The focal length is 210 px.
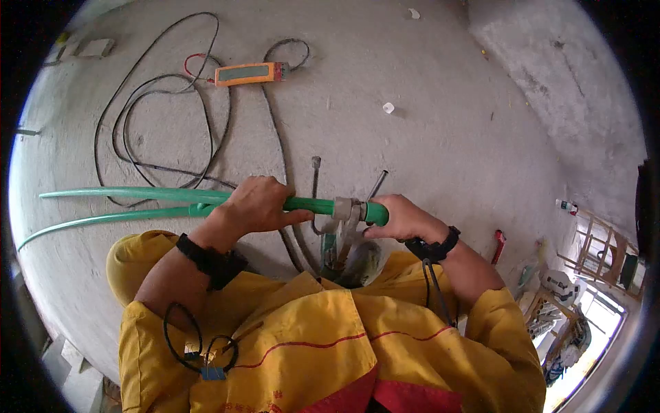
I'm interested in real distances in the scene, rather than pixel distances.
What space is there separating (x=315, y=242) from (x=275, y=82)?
46.2 centimetres

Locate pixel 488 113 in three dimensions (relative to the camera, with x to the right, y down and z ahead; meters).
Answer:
(0.634, -0.397, 0.596)

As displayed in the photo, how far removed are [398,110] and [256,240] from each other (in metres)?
0.564

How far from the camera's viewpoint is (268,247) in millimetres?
583

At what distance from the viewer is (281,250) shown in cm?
58.6

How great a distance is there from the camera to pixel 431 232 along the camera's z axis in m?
0.323

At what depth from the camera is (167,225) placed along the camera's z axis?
0.502m

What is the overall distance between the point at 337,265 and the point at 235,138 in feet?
1.346

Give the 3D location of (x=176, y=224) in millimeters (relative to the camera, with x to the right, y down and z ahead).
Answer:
(-454, 33, 508)

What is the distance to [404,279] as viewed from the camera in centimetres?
43.1

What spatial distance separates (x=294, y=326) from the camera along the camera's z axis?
210 mm

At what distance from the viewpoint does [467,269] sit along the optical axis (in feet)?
0.944

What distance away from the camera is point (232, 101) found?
46.5 cm

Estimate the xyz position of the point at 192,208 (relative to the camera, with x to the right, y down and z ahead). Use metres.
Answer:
(-0.371, -0.014, 0.486)

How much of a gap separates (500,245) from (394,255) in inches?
25.90

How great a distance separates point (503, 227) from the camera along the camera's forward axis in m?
0.724
